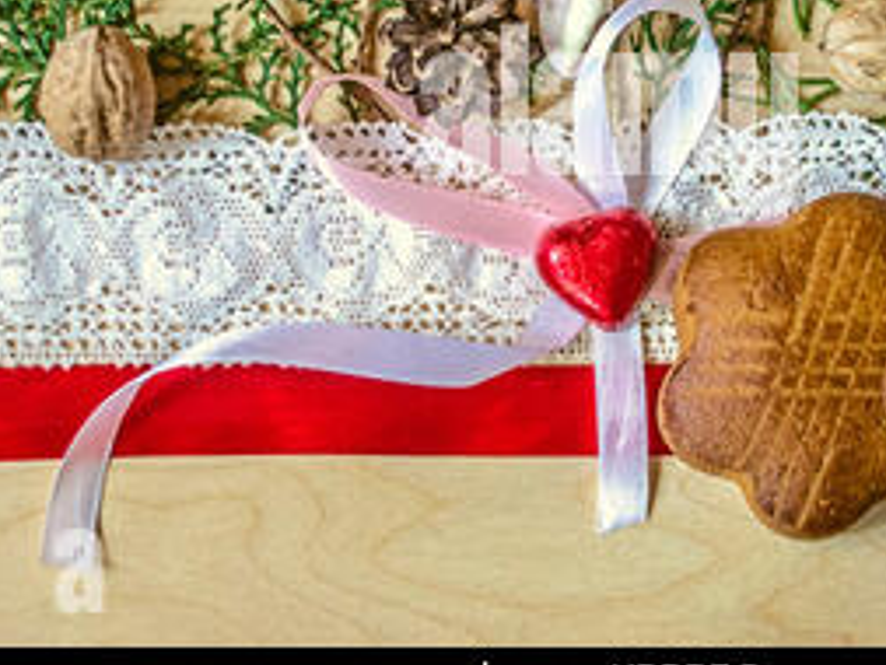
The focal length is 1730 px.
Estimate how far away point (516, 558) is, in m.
0.480
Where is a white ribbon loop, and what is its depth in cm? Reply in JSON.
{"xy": [614, 194], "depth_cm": 47.1}
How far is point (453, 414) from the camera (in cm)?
48.2
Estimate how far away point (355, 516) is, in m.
0.480
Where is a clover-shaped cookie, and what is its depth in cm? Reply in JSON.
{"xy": [800, 358], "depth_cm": 45.1}
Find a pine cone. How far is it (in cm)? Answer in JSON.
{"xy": [453, 43], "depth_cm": 46.3}
